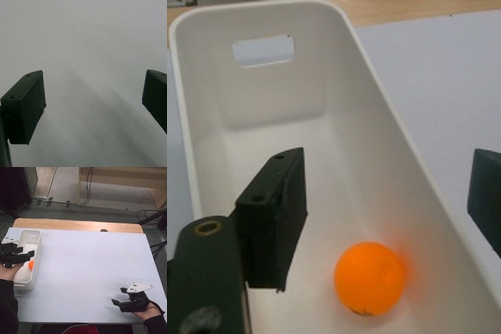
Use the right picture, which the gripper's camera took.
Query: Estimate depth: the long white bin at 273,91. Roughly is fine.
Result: 23 centimetres
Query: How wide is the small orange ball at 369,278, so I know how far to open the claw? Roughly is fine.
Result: 4 centimetres
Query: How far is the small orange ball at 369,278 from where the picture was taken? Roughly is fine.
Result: 18 centimetres
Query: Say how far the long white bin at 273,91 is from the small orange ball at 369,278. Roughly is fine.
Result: 15 centimetres
